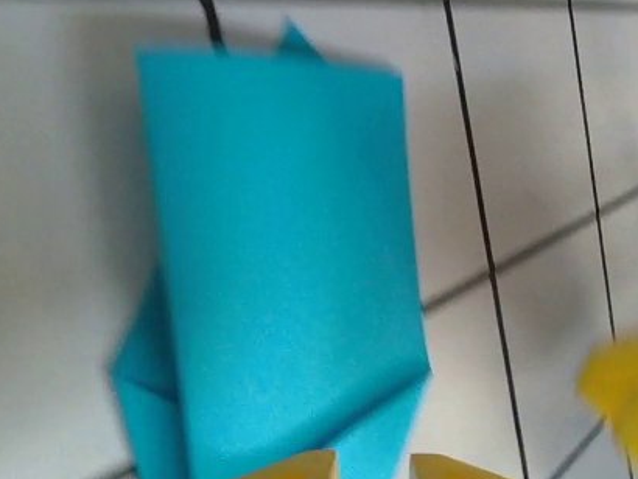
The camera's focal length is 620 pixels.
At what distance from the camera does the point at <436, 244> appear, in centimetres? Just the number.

20.7

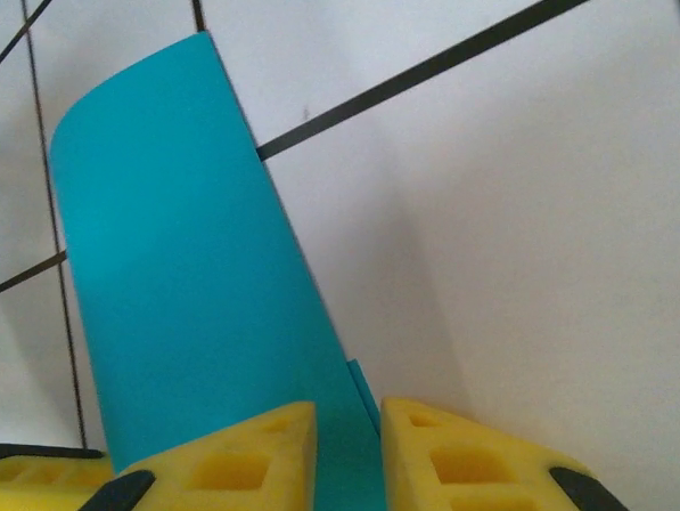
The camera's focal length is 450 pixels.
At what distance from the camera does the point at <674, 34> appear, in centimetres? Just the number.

6.7

